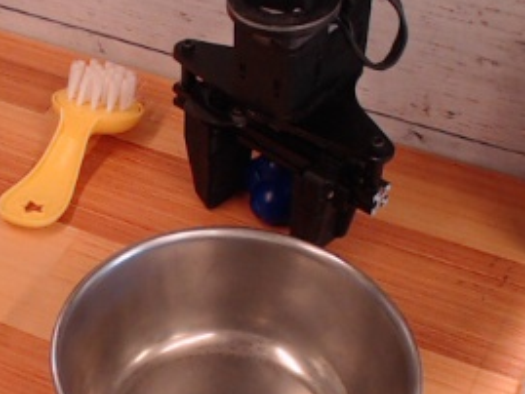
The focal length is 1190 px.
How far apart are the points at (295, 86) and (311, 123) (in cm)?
1.7
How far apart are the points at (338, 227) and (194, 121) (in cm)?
7.2
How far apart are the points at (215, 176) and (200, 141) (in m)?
0.020
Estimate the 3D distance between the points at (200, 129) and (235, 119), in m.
0.015
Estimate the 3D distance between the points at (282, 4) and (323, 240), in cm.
9.9
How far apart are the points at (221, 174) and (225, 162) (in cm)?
0.5
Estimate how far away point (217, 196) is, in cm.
50.2
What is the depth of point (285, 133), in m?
0.461
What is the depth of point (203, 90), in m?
0.475
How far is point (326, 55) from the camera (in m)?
0.432
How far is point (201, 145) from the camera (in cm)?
48.1
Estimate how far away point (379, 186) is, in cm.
43.7
